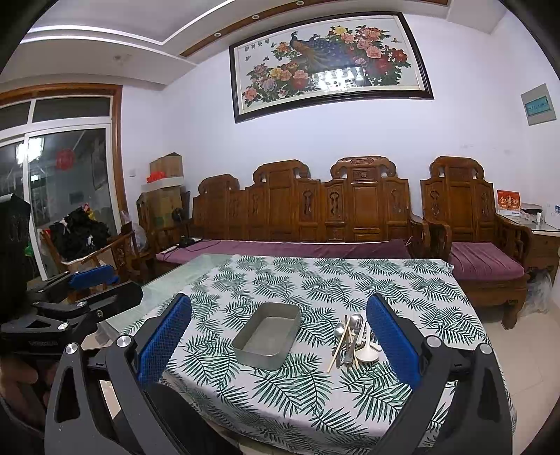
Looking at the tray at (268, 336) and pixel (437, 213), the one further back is pixel (437, 213).
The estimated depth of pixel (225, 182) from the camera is 2.1 m.
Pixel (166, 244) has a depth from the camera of 1.9 m.
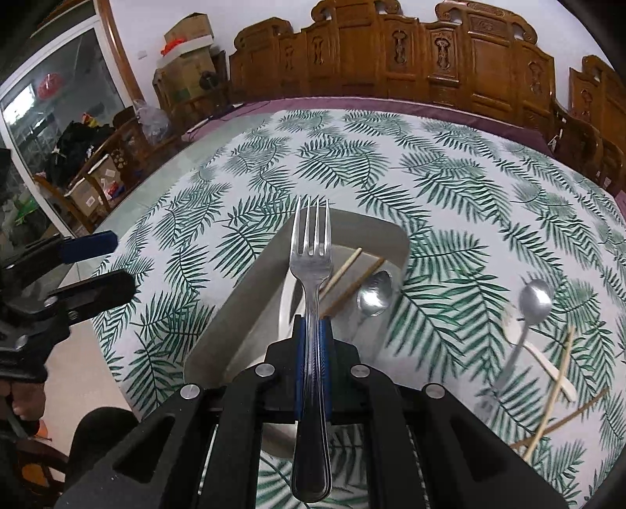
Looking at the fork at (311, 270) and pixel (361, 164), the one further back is pixel (361, 164).
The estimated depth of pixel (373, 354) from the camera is 0.2 m.
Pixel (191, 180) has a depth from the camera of 0.5 m.
